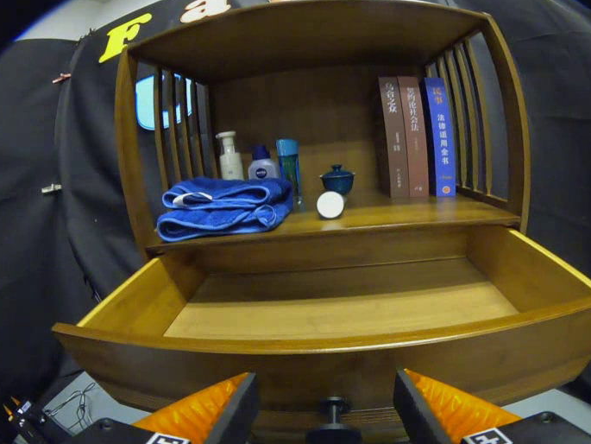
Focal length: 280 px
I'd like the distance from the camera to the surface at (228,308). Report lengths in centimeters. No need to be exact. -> around 39 cm
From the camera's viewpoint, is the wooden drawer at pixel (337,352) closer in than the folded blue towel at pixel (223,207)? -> yes
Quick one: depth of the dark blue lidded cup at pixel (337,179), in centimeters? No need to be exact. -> around 54 cm
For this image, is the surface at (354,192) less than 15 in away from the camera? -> no
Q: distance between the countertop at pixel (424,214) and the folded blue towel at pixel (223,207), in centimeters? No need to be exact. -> around 27 cm
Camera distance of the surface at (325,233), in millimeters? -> around 333 mm
